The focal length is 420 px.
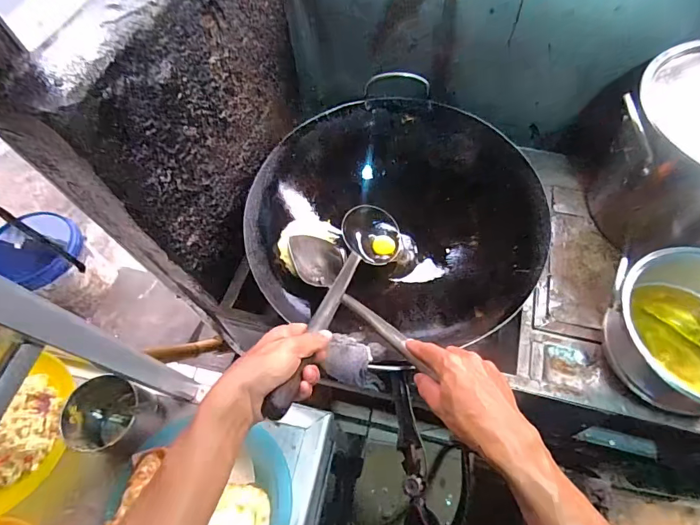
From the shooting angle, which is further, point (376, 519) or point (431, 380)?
point (376, 519)

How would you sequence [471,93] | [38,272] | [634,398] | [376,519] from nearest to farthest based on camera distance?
1. [634,398]
2. [471,93]
3. [376,519]
4. [38,272]

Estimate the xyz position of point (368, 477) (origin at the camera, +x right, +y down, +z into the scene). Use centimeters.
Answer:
(5.6, 62.8, 121.5)

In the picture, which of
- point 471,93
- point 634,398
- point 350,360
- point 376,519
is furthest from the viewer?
point 376,519

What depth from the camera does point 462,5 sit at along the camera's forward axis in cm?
70.8

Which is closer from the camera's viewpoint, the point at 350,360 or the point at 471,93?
the point at 350,360

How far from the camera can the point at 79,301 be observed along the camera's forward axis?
5.165 feet

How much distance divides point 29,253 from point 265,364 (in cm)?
141.1

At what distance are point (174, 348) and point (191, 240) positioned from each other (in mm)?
387

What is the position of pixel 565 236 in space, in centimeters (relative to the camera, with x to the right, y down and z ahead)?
(39.2, -4.8, 73.3)

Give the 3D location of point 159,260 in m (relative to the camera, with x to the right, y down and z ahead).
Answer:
(-0.289, -0.004, 0.659)

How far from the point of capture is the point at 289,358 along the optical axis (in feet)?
1.320

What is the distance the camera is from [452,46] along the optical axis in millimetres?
765

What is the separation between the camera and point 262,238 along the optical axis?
0.668 m

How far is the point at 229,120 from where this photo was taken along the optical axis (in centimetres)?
68.2

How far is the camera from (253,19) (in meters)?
0.675

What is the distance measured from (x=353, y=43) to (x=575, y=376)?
2.322 feet

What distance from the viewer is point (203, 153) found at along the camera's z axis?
632 mm

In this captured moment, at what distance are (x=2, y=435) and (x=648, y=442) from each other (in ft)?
3.228

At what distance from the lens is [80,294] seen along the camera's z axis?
157.1 cm

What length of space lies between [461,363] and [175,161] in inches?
17.68

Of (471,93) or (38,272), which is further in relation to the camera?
(38,272)

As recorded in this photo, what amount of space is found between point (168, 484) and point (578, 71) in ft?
2.811
